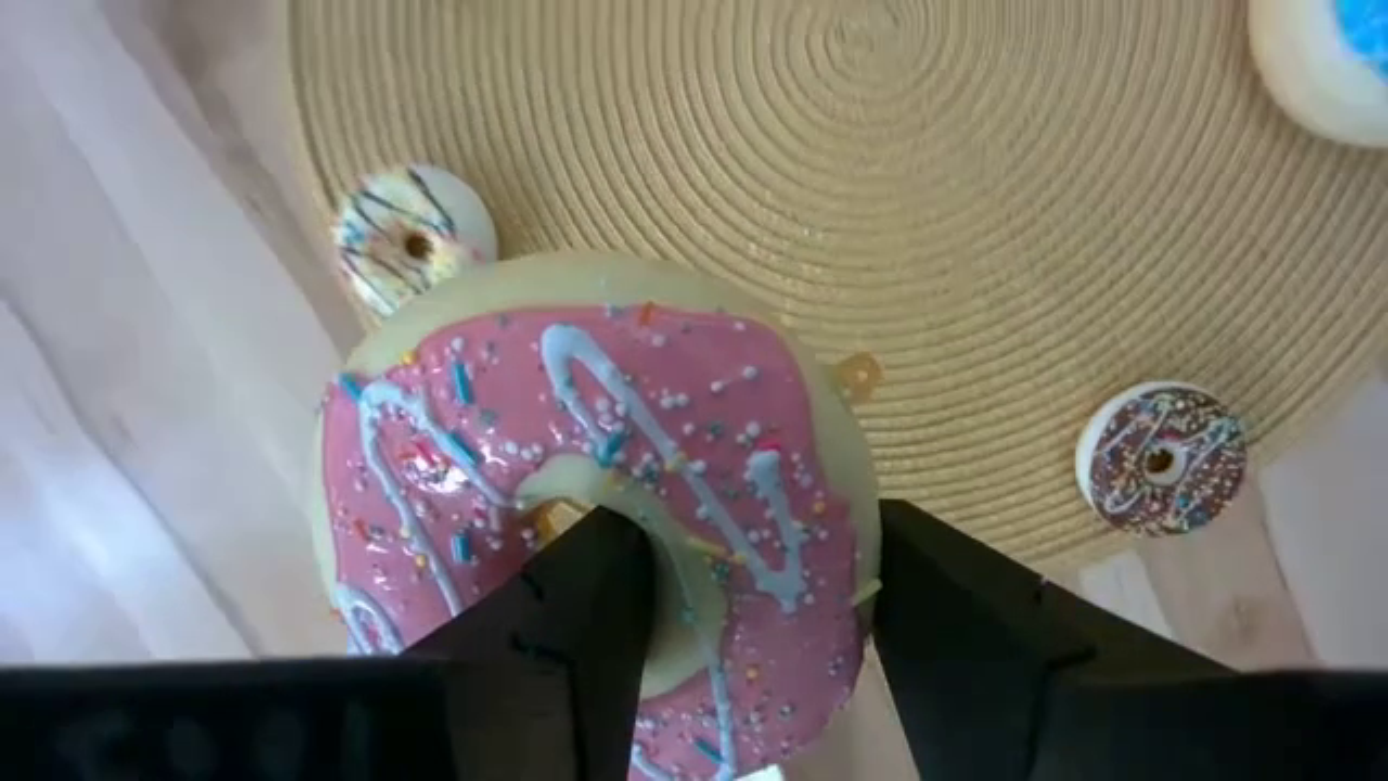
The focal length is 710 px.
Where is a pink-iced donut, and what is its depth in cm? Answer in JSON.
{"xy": [586, 378], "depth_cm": 7.8}
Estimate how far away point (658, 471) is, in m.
0.080
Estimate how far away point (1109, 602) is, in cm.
23.7
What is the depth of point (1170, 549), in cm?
23.2
